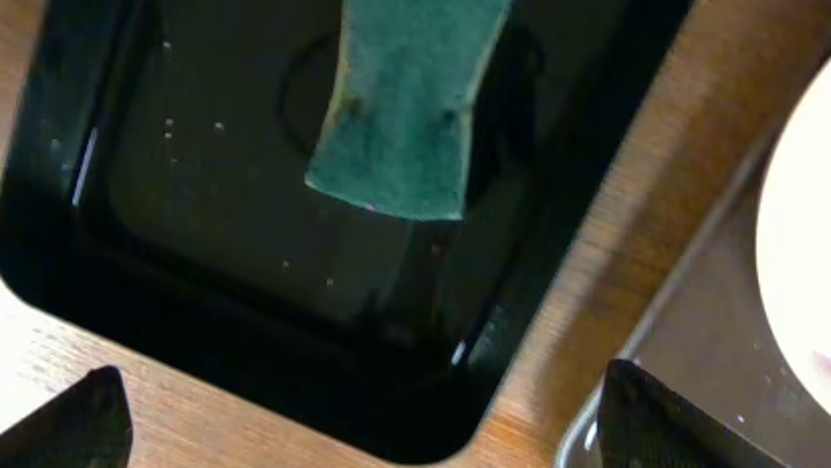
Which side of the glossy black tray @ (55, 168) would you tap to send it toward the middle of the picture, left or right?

Left.

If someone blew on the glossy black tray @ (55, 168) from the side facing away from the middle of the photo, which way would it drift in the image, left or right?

Right.

